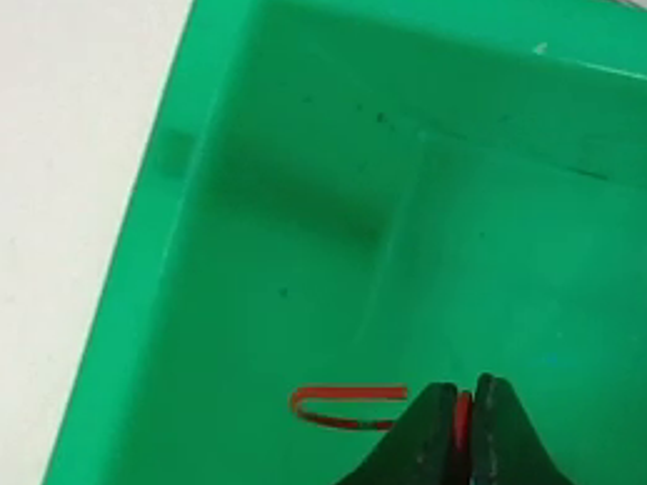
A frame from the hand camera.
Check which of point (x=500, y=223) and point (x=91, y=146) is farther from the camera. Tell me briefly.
I'd go with point (x=91, y=146).
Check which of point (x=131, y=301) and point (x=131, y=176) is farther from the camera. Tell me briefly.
I'd go with point (x=131, y=176).
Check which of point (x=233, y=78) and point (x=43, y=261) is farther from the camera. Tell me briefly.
I'd go with point (x=43, y=261).
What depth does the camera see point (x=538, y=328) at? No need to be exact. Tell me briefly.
19cm, roughly.
